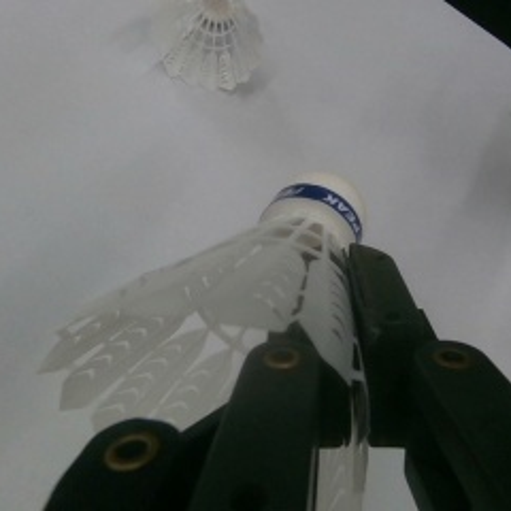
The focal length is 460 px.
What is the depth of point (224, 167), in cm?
26.4
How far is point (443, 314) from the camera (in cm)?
27.3
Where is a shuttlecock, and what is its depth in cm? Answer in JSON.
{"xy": [211, 37], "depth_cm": 30.1}
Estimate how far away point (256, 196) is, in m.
0.263
